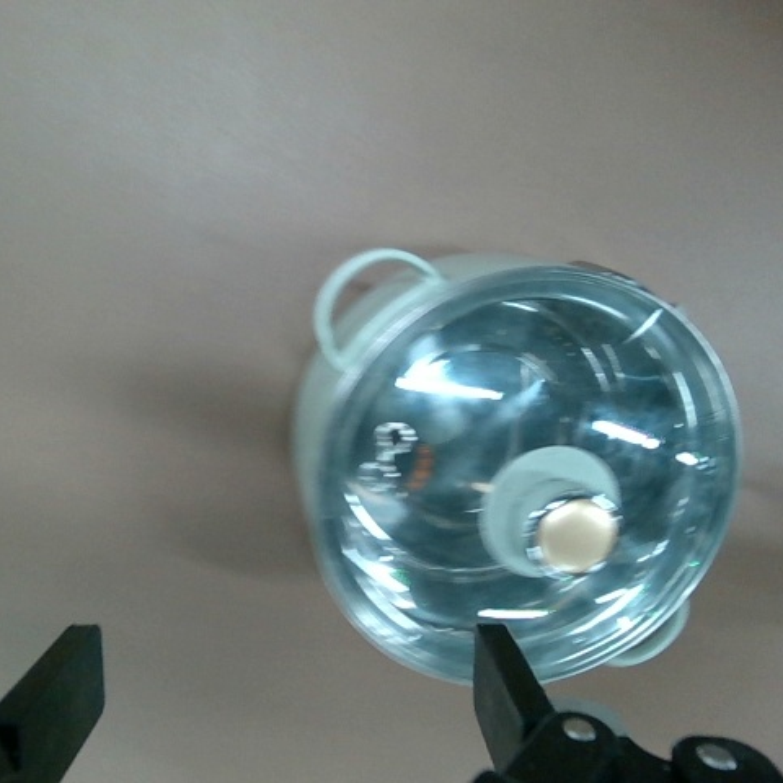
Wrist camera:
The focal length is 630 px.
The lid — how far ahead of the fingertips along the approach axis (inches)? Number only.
5.6
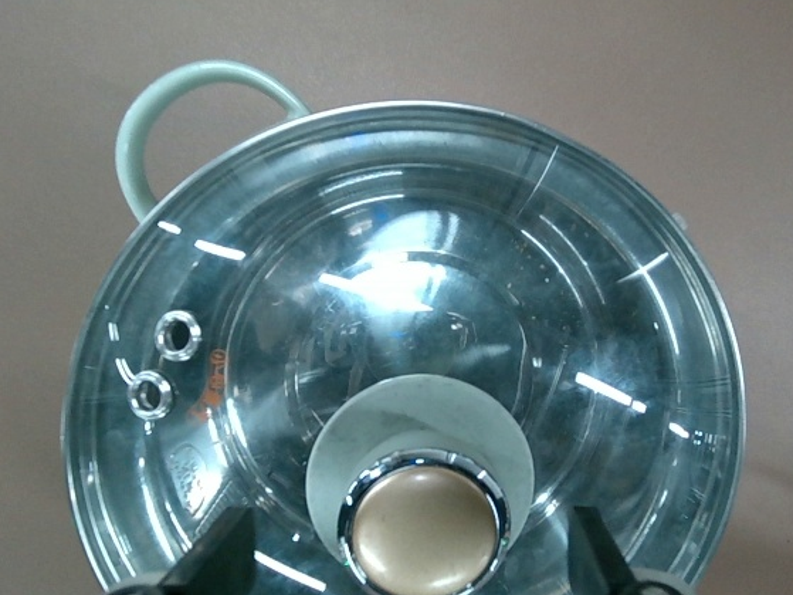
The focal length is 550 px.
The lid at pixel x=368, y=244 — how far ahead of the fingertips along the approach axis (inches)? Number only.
2.0
